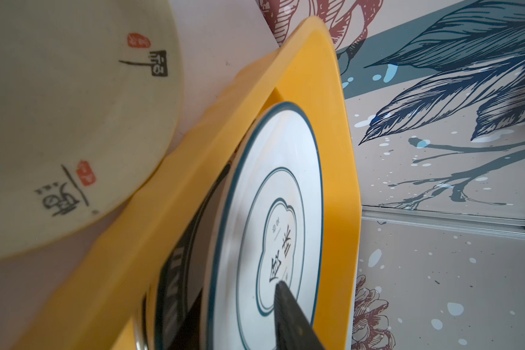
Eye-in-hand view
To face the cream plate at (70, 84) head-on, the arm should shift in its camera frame up.
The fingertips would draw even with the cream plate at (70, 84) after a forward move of 0.035 m.
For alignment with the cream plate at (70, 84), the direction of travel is left.
